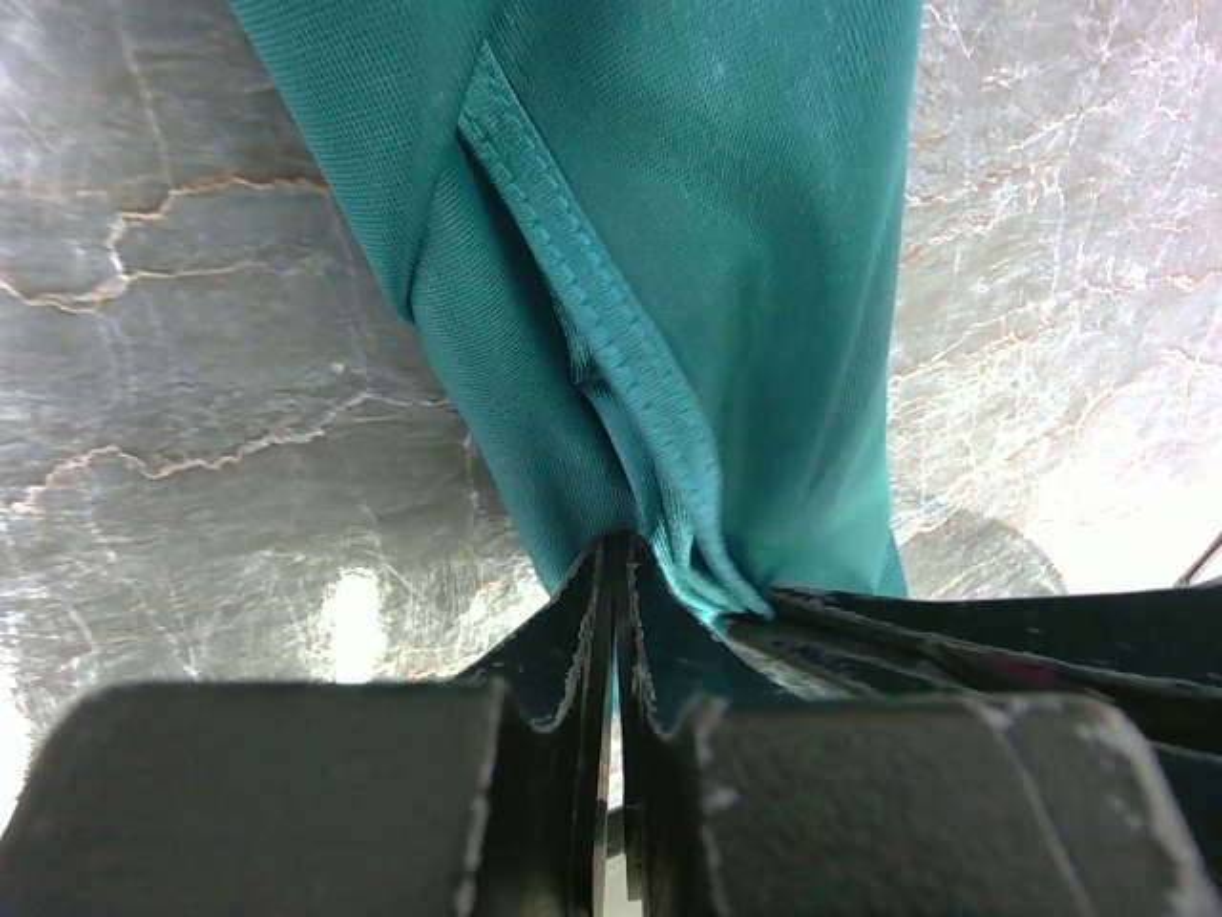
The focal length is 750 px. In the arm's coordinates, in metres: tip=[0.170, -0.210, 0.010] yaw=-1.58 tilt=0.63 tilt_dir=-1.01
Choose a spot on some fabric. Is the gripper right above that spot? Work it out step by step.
Fabric: pixel (625, 209)
Going straight down, the gripper lands at: (600, 541)
Gap right in the image: about -0.001 m
Gap up in the image: about 0.069 m
Image right, in the arm's axes = (cos(yaw), sin(yaw)) = (cos(-1.58), sin(-1.58)) = (-0.009, -1.000)
Image up, in the arm's axes = (-sin(yaw), cos(yaw)) = (1.000, -0.009)
Move = gap right * image right + gap up * image up = -0.001 * (-0.009, -1.000) + 0.069 * (1.000, -0.009) = (0.069, 0.000) m
New position = tip + move = (0.170, -0.210) + (0.069, 0.000) = (0.239, -0.210) m
Length of the move = sqrt(0.069^2 + 0.000^2) = 0.069 m
Lined up (within 0.02 m)? 0.069 >= 0.02, so no
